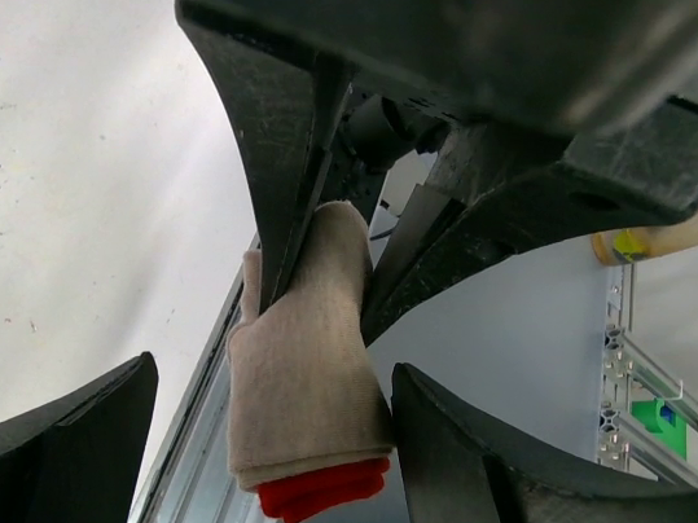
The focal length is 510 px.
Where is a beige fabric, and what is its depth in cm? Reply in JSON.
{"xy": [308, 408], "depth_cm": 12.9}
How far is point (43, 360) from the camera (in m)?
0.317
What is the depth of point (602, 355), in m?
0.685
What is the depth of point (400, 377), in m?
0.138
